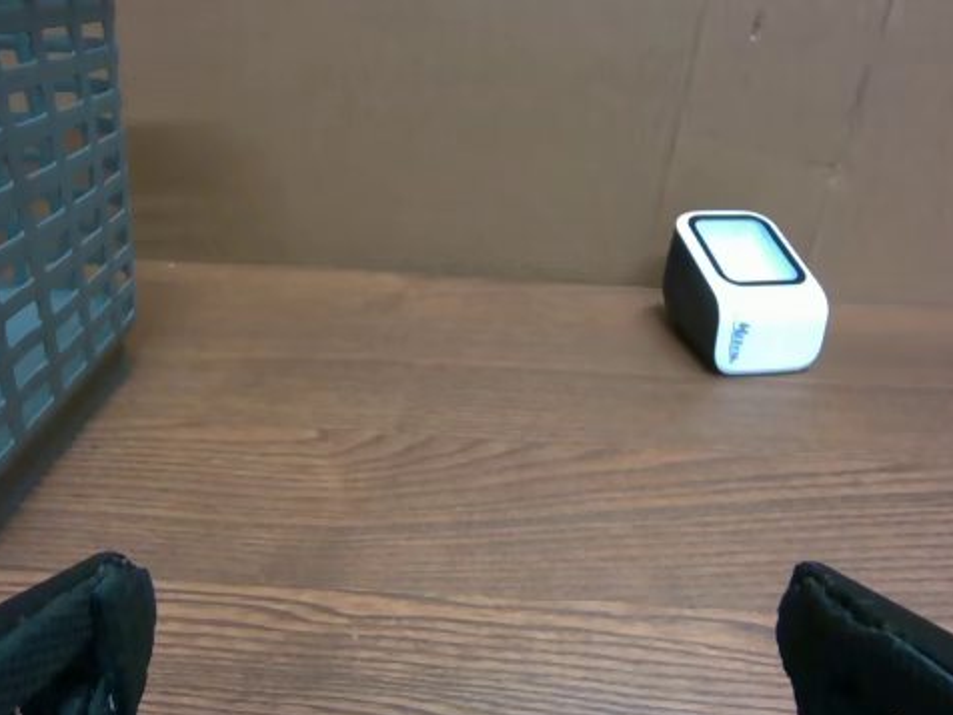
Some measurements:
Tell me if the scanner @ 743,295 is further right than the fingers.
yes
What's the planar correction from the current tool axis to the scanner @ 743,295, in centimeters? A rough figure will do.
20 right, 9 down
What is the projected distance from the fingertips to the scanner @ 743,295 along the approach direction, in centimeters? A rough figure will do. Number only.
37
